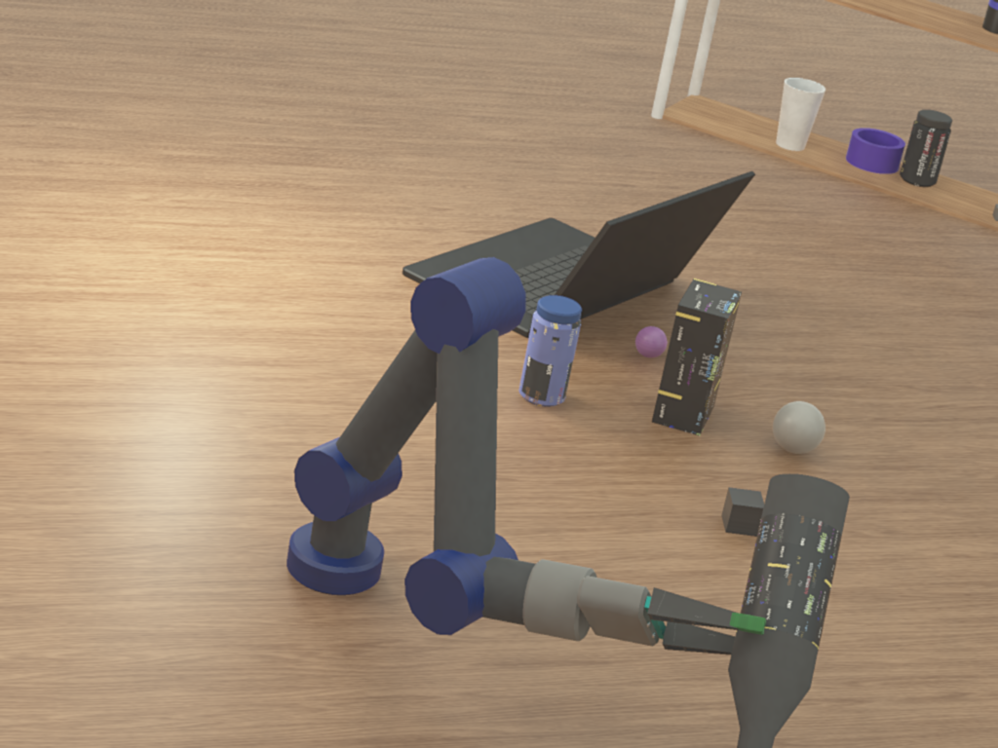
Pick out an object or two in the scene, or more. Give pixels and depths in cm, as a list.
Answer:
- jar [551, 351]: 260.4 cm
- ball [798, 428]: 260.7 cm

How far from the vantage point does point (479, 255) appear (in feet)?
9.874

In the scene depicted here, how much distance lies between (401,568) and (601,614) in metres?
0.405

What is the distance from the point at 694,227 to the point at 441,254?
366 millimetres

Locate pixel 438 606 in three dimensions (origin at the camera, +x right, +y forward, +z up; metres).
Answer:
(-0.057, 1.951, -0.218)

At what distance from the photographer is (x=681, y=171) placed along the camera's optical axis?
3494mm

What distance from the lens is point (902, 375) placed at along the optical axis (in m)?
2.915

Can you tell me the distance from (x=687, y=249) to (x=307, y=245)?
0.547 metres

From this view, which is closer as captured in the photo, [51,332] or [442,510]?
[442,510]

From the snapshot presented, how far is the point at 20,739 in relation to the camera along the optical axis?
1.889 meters

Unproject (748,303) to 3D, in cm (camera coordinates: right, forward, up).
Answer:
(36.7, 304.9, 10.4)

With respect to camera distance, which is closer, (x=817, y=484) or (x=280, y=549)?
(x=817, y=484)

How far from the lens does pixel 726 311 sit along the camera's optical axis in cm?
258.8

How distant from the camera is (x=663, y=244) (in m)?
2.896

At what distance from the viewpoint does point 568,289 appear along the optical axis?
9.064 feet

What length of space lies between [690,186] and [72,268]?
1121mm

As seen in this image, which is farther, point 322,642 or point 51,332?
point 51,332

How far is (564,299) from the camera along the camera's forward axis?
2.625 meters
